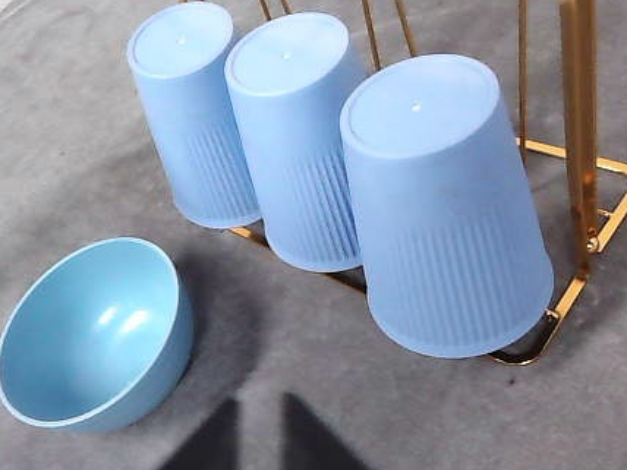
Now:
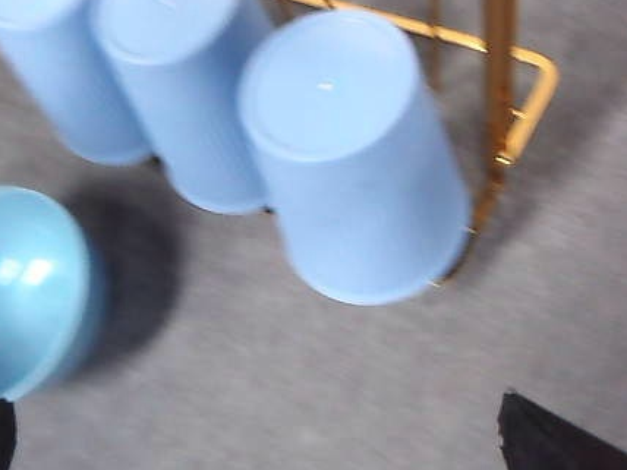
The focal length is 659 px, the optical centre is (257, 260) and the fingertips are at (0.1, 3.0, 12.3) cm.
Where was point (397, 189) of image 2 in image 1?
[477, 203]
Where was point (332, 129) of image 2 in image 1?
[419, 135]
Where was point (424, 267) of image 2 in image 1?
[507, 324]
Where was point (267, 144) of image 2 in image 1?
[359, 144]
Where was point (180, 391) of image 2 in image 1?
[246, 450]
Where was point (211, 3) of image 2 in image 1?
[323, 53]
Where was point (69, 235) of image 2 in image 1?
[168, 285]
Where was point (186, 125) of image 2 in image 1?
[287, 160]
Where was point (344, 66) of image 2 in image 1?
[434, 93]
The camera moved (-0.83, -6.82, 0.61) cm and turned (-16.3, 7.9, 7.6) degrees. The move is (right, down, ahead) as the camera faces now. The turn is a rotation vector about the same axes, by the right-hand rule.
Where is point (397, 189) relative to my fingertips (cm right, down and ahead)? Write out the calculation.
Same point in image 1: (477, 203)
Lens distortion: small
Corrected for the turn = (477, 203) rotated by (16.3, -7.9, -7.6) degrees = (369, -15)
Disparity in y = -15 − 189 = -204 px
Pixels from centre = -15 − 260 = -275 px
Depth = (focal length × move down − pixels from centre × move ahead) / disparity = (659 × (-6.82) − (-275) × 0.61) / (-204) = (-4494.38 − (-167.75)) / (-204) = -4326.63 / (-204) = 21.2 cm
Right of the camera = (x − centre x) × depth / focal length = (397 − 257) × 21.2 / 659 = 4.5 cm
Down from the camera = (y − centre y) × depth / focal length = (189 − 260) × 21.2 / 659 = -2.3 cm
From the fingertips = (right, down, depth) − fingertips = (4.5, -2.3, 21.2) − (0.1, 3.0, 12.3) = (4.4, -5.3, 8.9) cm
Would closing now pinch that exact spot? no
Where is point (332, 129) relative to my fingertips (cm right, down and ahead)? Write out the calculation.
Same point in image 1: (419, 135)
Lens distortion: small
Corrected for the turn = (419, 135) rotated by (16.3, -7.9, -7.6) degrees = (304, -87)
Disparity in y = -87 − 129 = -216 px
Pixels from centre = -87 − 260 = -347 px
Depth = (focal length × move down − pixels from centre × move ahead) / disparity = (659 × (-6.82) − (-347) × 0.61) / (-216) = (-4494.38 − (-211.67)) / (-216) = -4282.71 / (-216) = 19.8 cm
Right of the camera = (x − centre x) × depth / focal length = (332 − 257) × 19.8 / 659 = 2.3 cm
Down from the camera = (y − centre y) × depth / focal length = (129 − 260) × 19.8 / 659 = -3.9 cm
From the fingertips = (right, down, depth) − fingertips = (2.3, -3.9, 19.8) − (0.1, 3.0, 12.3) = (2.2, -6.9, 7.5) cm
Would closing now pinch that exact spot? no
